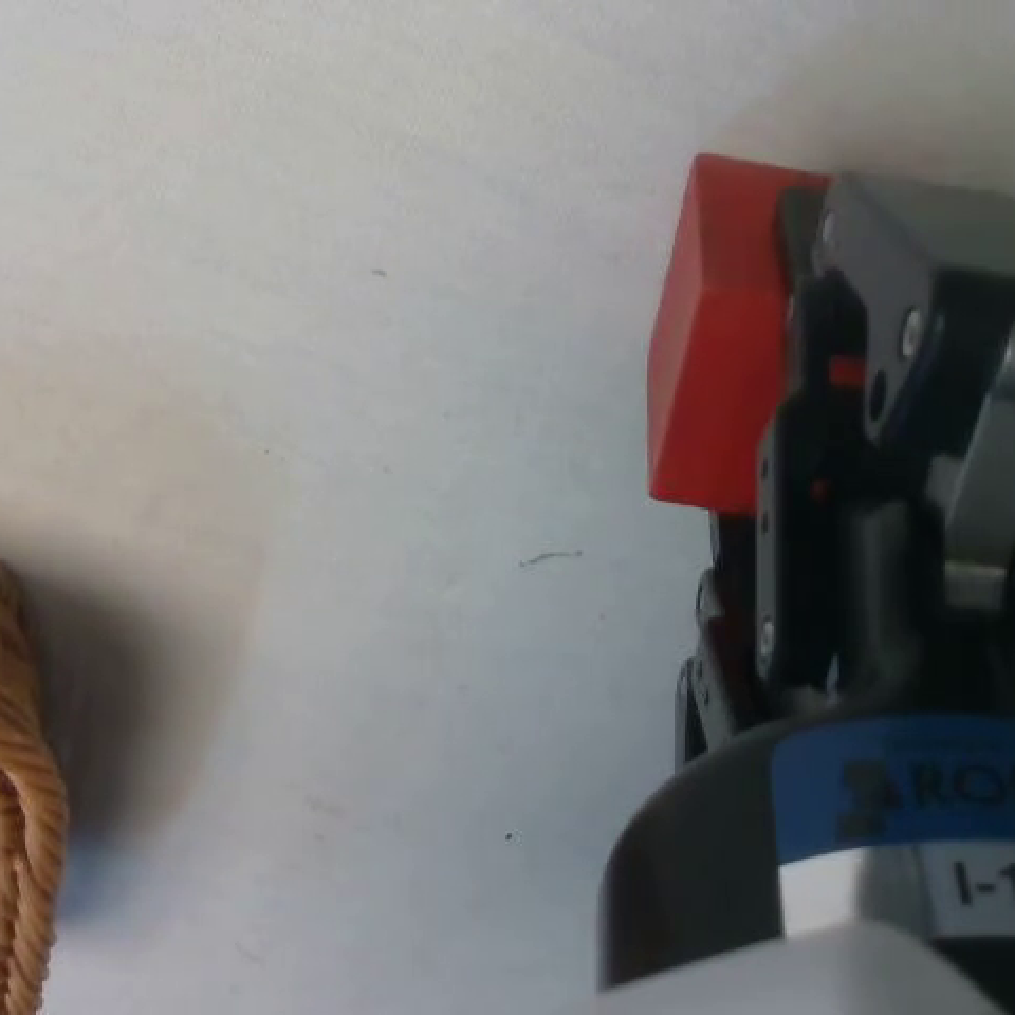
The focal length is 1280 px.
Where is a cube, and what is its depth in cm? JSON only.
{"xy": [715, 339], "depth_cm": 22.0}
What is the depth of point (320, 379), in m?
0.289
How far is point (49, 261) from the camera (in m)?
0.269
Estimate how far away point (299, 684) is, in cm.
36.1
